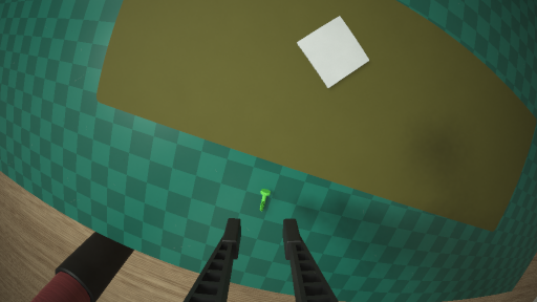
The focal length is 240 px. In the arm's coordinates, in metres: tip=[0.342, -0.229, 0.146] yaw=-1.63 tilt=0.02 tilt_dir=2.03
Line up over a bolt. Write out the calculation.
Bolt: at (264, 194)
Where the gripper would land: (263, 179)
Gap right in the image ≈ 0.001 m
Gap up in the image ≈ -0.011 m
Image right, in the arm's axes = (cos(yaw), sin(yaw)) = (cos(-1.63), sin(-1.63)) = (-0.059, -0.998)
Image up, in the arm's axes = (-sin(yaw), cos(yaw)) = (0.998, -0.059)
Move = gap right · image right + gap up · image up = 0.001 · (-0.059, -0.998) + (-0.011) · (0.998, -0.059) = (-0.011, 0.000) m
Goal = tip + move = (0.342, -0.229) + (-0.011, 0.000) = (0.331, -0.229) m
Length of the move = √((-0.011)² + 0.000²) = 0.011 m
Already lined up (within 0.02 m)? 0.011 < 0.02, so yes
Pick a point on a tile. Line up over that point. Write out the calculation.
Tile: at (333, 51)
Where the gripper would land: (263, 179)
Gap right in the image ≈ 0.063 m
Gap up in the image ≈ 0.125 m
Image right, in the arm's axes = (cos(yaw), sin(yaw)) = (cos(-1.63), sin(-1.63)) = (-0.059, -0.998)
Image up, in the arm's axes = (-sin(yaw), cos(yaw)) = (0.998, -0.059)
Move = gap right · image right + gap up · image up = 0.063 · (-0.059, -0.998) + 0.125 · (0.998, -0.059) = (0.121, -0.070) m
Goal = tip + move = (0.342, -0.229) + (0.121, -0.070) = (0.463, -0.299) m
Length of the move = √(0.121² + (-0.070)²) = 0.140 m
Already lined up (within 0.02 m)? 0.140 ≥ 0.02, so no
